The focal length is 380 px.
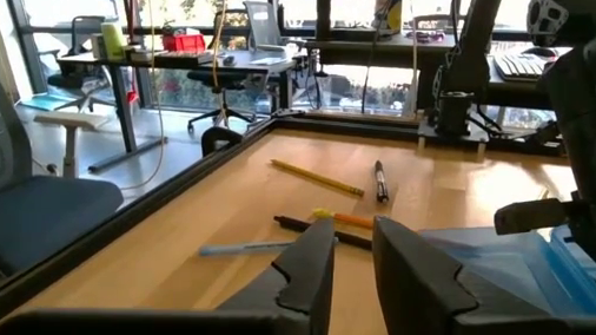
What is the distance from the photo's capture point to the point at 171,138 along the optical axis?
3239mm

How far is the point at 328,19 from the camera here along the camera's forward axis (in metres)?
1.151

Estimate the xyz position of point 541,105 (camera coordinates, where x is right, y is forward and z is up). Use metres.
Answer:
(0.524, 0.800, 0.133)

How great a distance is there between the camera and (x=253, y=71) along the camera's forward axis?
2.126m

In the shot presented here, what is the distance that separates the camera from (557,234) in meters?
0.406

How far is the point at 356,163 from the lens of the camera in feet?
2.102

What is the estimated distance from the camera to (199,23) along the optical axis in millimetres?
3348

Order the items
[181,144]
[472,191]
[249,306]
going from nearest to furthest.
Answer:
[249,306]
[472,191]
[181,144]

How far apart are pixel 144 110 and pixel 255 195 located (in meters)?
3.633

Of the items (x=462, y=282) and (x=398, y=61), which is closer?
(x=462, y=282)

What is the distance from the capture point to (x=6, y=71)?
3.553 m

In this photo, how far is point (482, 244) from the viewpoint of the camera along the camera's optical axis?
412 millimetres

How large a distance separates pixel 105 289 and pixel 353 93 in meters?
2.726

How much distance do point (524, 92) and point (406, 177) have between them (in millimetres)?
418

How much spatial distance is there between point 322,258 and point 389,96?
264.3cm

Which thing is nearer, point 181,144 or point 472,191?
point 472,191

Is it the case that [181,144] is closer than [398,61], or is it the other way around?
[398,61]

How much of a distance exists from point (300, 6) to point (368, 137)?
2.729m

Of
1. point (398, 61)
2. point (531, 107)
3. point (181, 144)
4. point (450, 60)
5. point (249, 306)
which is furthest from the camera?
point (181, 144)

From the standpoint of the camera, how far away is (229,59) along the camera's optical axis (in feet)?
7.640

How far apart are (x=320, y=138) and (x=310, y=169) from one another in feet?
0.497

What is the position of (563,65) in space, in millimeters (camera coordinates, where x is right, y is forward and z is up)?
(216, 301, 83)

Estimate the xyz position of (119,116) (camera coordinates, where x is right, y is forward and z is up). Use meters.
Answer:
(-1.326, 2.858, 0.382)
